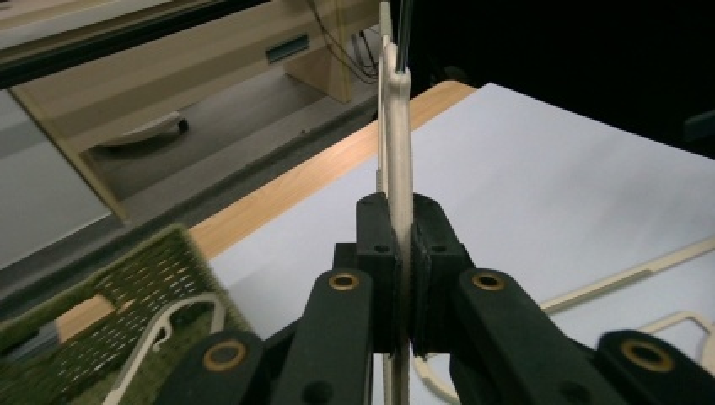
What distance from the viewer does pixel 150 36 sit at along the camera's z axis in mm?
922

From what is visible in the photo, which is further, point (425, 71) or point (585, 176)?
point (425, 71)

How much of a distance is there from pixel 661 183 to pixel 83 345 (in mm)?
713

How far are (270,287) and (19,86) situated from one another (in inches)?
45.92

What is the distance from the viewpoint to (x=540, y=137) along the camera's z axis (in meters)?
0.594

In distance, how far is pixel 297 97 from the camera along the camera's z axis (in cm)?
200.4

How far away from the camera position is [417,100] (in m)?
0.744

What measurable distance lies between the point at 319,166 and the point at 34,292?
124.2 centimetres

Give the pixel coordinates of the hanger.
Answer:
(397, 134)

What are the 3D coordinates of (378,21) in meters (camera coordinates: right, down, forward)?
(0.100, -0.887, 1.781)

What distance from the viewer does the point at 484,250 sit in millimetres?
448

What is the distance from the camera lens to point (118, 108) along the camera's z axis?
4.132 feet

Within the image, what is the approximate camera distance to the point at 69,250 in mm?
1326

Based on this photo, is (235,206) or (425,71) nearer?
(235,206)

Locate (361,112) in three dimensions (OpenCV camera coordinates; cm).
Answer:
(1.8, -45.4, 183.7)

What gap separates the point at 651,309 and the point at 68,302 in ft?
1.831

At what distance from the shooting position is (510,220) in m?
0.478

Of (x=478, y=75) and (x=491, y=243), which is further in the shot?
(x=478, y=75)
